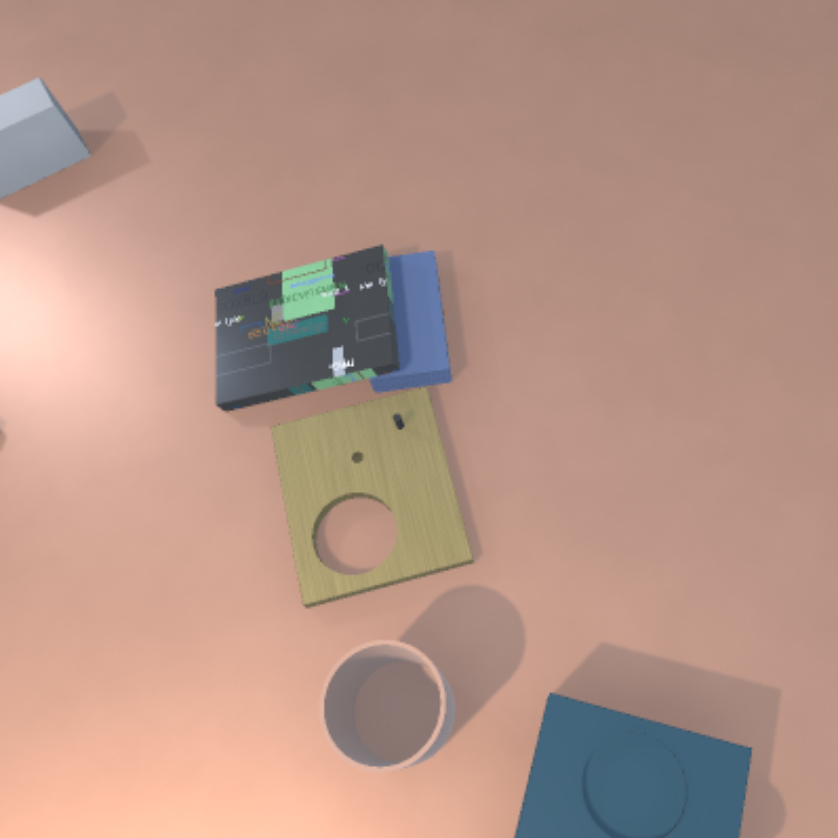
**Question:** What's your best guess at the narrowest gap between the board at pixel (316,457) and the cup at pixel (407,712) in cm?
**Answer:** approximately 3.9 centimeters

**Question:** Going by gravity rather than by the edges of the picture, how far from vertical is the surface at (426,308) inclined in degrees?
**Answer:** approximately 90°

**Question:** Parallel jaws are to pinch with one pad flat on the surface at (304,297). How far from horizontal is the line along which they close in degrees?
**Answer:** approximately 80°

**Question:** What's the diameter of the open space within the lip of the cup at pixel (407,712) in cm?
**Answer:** approximately 5.3 centimeters

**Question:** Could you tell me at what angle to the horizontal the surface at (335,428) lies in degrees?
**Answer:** approximately 0°

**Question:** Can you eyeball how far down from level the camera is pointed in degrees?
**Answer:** approximately 64°

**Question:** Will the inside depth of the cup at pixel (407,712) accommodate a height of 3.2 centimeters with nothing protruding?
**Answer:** yep

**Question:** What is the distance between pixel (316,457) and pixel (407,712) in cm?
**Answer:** approximately 15.3 centimeters

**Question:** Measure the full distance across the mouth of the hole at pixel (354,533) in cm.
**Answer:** approximately 4.8 centimeters

